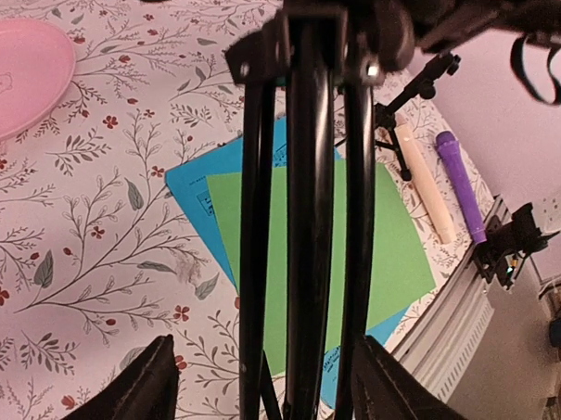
What left-right shift would put the TCP in line with the round pink plate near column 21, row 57? Roughly is fine.
Answer:
29 centimeters to the left
In the image seen by the wrist camera, must the arm shift upward or downward to aim at the round pink plate?
Answer:
up
Compute the distance along the gripper's forward axis from the finger tips to the round pink plate. Roughly is fine.
Answer:
26 centimeters
